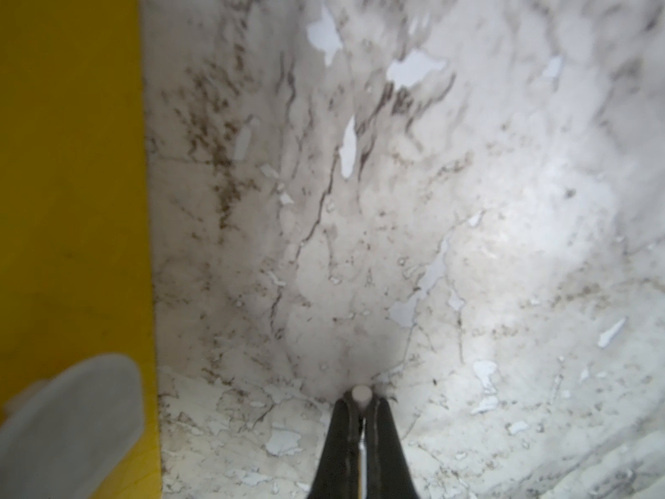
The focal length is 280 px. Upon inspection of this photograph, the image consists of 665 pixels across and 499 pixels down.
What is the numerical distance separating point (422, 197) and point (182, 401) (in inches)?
4.19

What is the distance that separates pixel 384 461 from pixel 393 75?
0.082 meters

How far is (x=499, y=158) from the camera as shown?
0.201ft

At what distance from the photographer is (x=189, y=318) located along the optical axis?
0.092 metres

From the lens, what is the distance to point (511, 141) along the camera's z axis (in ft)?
0.196

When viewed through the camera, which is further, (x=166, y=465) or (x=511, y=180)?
(x=166, y=465)

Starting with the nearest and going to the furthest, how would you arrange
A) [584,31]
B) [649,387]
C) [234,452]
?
[584,31], [649,387], [234,452]

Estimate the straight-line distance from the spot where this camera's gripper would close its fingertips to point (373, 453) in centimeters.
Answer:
2.6

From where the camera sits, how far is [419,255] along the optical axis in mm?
73

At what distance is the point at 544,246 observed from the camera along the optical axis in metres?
0.066

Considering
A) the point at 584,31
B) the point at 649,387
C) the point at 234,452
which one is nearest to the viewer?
the point at 584,31

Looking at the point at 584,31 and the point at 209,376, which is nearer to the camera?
the point at 584,31

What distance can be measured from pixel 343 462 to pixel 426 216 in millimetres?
60

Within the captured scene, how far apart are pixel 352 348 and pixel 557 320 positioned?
59mm

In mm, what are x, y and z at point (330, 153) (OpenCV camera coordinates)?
(0, -21, 67)

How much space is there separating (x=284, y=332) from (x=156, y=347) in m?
0.045

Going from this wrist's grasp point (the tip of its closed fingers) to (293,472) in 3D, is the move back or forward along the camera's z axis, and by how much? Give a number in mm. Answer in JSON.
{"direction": "forward", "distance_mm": 18}

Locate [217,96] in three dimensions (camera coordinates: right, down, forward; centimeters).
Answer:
(-2.6, -3.3, 6.7)

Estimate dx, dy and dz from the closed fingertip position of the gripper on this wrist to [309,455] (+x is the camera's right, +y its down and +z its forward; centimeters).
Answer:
(-1.7, 2.2, 1.3)

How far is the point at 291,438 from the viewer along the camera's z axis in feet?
0.344

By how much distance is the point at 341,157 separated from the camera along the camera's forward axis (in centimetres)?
6.7

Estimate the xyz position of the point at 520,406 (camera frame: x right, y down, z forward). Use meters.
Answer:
(0.061, 0.048, 0.084)

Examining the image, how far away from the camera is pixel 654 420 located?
0.258 ft

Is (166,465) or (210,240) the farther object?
(166,465)

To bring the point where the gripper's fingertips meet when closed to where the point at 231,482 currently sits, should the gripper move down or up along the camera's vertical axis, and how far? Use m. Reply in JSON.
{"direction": "down", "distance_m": 0.039}

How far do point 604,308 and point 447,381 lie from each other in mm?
47

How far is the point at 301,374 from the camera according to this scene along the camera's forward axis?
0.093 m
